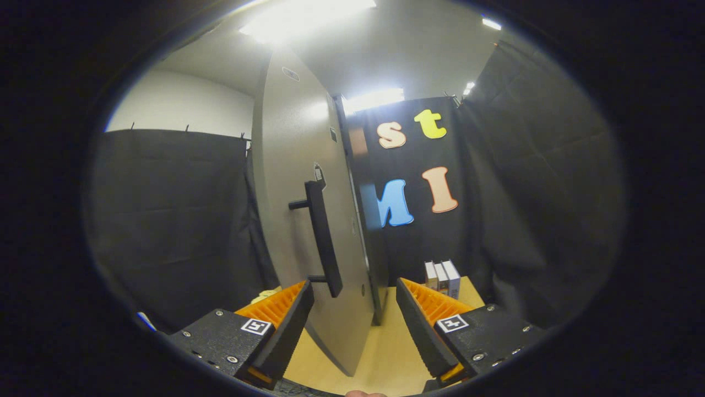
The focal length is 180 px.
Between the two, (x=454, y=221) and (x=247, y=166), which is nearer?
(x=454, y=221)

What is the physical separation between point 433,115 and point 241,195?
148.9 cm

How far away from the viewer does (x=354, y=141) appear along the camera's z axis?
1.608ft

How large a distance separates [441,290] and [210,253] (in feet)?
4.146

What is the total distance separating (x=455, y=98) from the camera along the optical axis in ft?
2.874

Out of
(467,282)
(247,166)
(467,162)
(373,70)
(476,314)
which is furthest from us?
(373,70)

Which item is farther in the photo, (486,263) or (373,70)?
(373,70)

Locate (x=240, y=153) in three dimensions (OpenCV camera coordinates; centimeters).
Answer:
(-97.0, -49.9, 122.5)

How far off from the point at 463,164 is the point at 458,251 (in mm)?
540

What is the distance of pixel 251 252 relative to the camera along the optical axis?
112.2 centimetres

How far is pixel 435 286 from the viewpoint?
17.26 inches

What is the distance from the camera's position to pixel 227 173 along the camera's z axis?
3.583 ft

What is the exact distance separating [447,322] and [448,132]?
1.118 m

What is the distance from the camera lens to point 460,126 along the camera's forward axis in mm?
857

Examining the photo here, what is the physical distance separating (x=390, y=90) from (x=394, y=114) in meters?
1.991

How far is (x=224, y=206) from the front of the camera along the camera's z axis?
1034mm

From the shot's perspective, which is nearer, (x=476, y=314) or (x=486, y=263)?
(x=476, y=314)

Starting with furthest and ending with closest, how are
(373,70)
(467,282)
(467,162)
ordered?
(373,70) → (467,162) → (467,282)

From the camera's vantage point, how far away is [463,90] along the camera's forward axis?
1.949 m

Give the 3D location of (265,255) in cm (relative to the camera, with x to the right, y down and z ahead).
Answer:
(-65.7, 40.8, 112.8)

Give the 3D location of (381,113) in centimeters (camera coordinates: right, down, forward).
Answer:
(17.0, -72.4, 107.8)

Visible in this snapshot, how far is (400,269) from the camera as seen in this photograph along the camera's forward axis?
94.8cm

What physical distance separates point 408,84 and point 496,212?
2646mm
